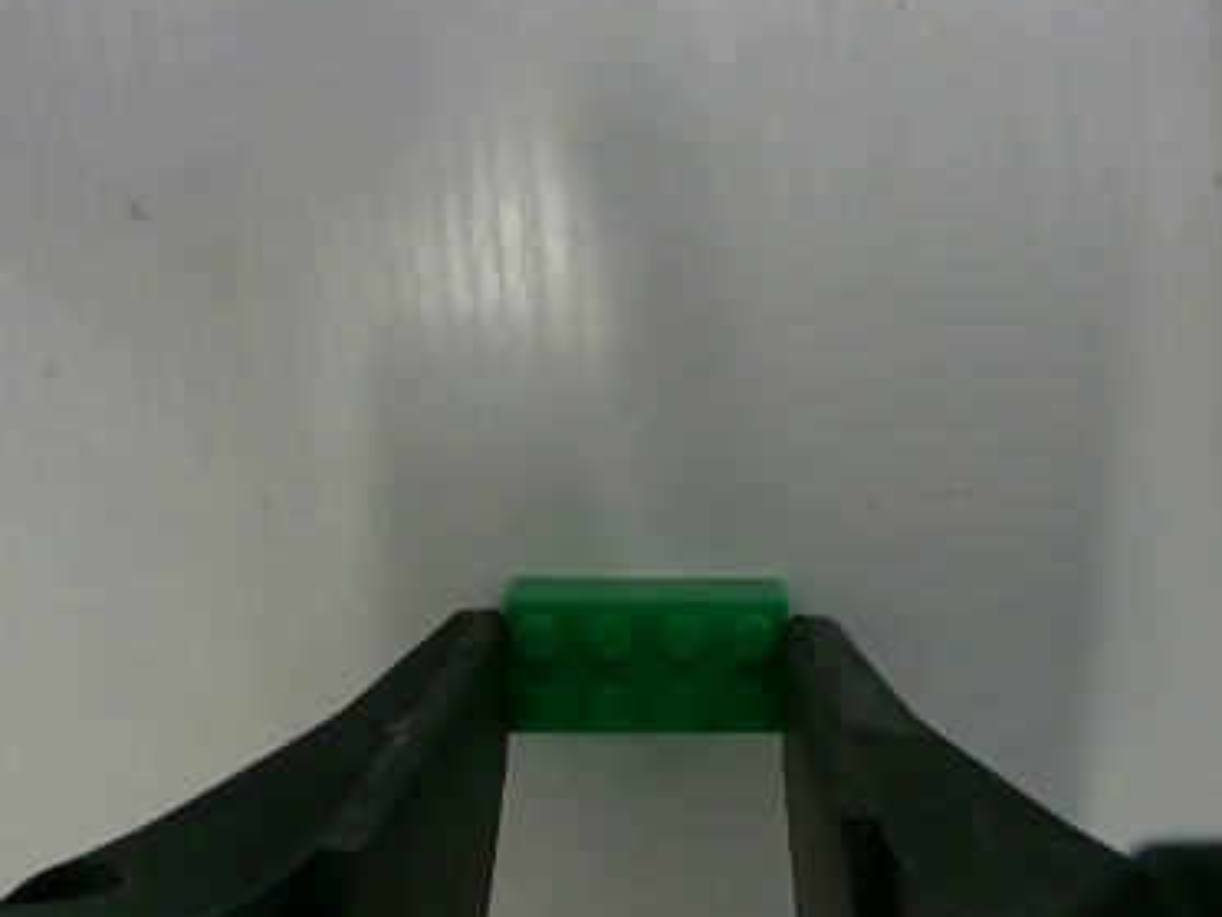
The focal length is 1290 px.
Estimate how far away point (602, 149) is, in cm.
14.0
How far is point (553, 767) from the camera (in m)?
0.154
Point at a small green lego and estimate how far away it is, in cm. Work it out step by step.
Position in the image: (642, 655)
Edge pixels: (645, 580), (645, 731)
Span in the image = 731 - 580 = 151 px
Real span ~ 1.7 cm
Distance from the camera = focal length * real span / span in the image = 1290 * 1.7 / 151 = 14.5 cm
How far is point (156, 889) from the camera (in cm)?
7.2
